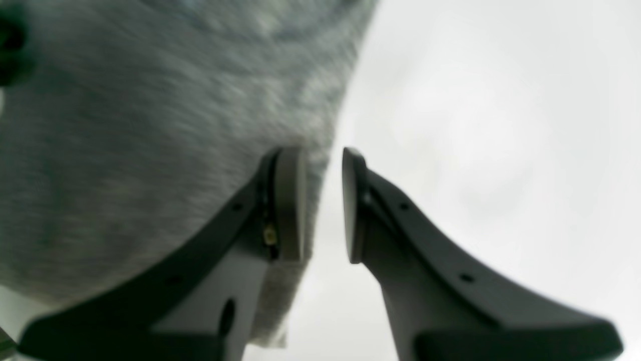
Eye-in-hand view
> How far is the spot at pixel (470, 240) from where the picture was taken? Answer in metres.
0.173 metres.
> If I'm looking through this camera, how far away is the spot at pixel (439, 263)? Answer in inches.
2.3 inches.
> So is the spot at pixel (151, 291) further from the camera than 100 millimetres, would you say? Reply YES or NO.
NO.
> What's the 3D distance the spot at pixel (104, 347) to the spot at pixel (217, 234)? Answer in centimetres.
3.3 centimetres.
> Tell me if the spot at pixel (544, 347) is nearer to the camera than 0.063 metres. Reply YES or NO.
YES.
